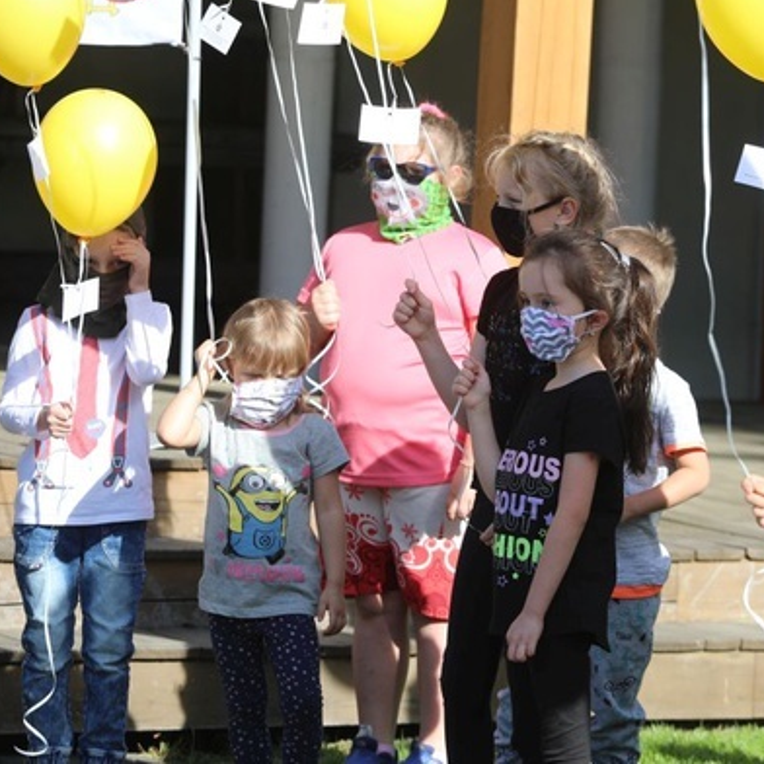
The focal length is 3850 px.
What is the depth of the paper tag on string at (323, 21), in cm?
738.3
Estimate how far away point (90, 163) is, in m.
7.49
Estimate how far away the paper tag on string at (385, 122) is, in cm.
724.6
